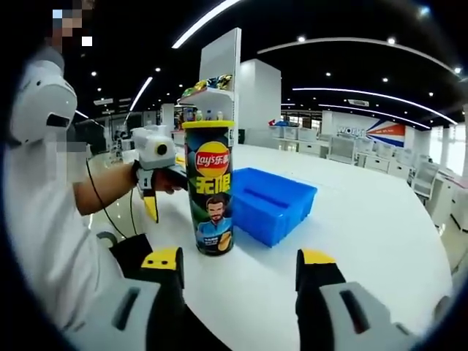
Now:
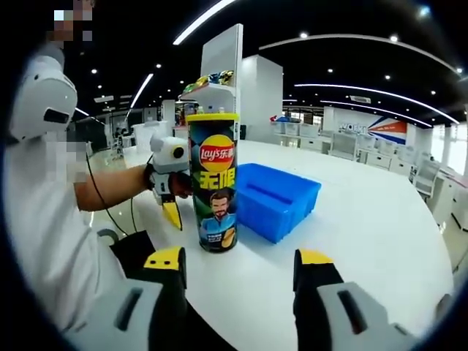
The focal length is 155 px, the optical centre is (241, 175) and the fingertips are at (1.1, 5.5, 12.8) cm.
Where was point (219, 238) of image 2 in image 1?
[215, 242]
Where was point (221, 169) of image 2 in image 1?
[217, 174]
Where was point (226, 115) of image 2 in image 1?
[222, 122]
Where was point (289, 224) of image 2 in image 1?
[284, 228]
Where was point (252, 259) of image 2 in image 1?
[249, 262]
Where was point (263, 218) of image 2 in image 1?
[259, 222]
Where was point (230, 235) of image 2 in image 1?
[226, 238]
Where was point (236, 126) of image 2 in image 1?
[231, 132]
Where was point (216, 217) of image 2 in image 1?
[213, 221]
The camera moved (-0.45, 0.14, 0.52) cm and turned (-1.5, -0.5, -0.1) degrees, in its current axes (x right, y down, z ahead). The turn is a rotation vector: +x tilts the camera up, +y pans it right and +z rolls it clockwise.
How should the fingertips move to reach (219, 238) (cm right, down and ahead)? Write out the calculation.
In image 1: (215, 242)
Lens distortion: small
Without the rotation = (215, 242) rotated by (1.5, 0.5, 0.1) degrees = (217, 237)
Disparity in x = 217 - 219 = -2 px, too small to triangulate
Depth by eye ≈ 21.7 cm
Right of the camera ≈ -3.3 cm
Down from the camera ≈ 9.4 cm
Offset = (right, down, depth) - fingertips = (-3.3, 9.4, 21.7) - (1.1, 5.5, 12.8) = (-4.4, 3.9, 8.9) cm
Is that point where the fingertips would close? no
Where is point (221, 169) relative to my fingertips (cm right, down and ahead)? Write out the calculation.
In image 1: (217, 174)
Lens distortion: small
Without the rotation = (217, 174) rotated by (1.5, 0.5, 0.1) degrees = (218, 170)
Disparity in x = 218 - 221 = -3 px, too small to triangulate
Depth by eye ≈ 18.2 cm
Right of the camera = (x - centre x) * depth / focal length = (221 - 241) * 18.2 / 155 = -2.3 cm
Down from the camera = (y - centre y) * depth / focal length = (169 - 175) * 18.2 / 155 = -0.7 cm
Offset = (right, down, depth) - fingertips = (-2.3, -0.7, 18.2) - (1.1, 5.5, 12.8) = (-3.4, -6.2, 5.4) cm
Is that point where the fingertips would close? no
